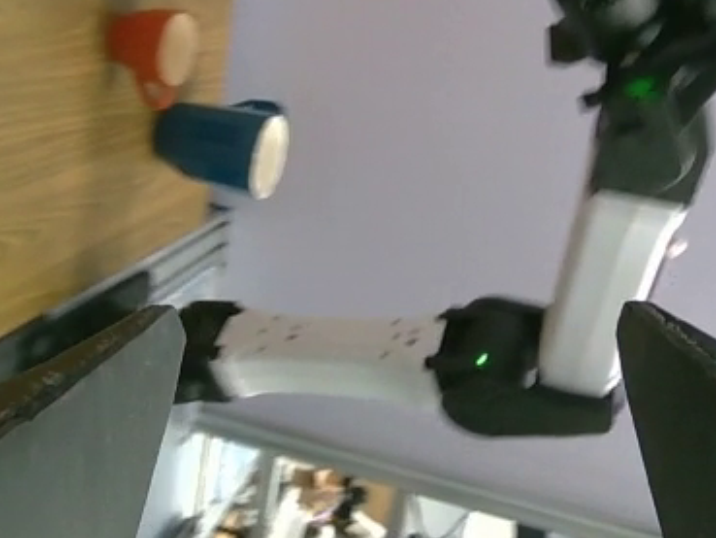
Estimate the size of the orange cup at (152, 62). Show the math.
Actual size: about 8.6 cm
Opposite edges: (152, 10), (152, 107)
Size in pixels = 107 - 10 = 97 px
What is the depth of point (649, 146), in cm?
40.2
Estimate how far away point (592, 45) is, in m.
0.395
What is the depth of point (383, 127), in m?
0.923
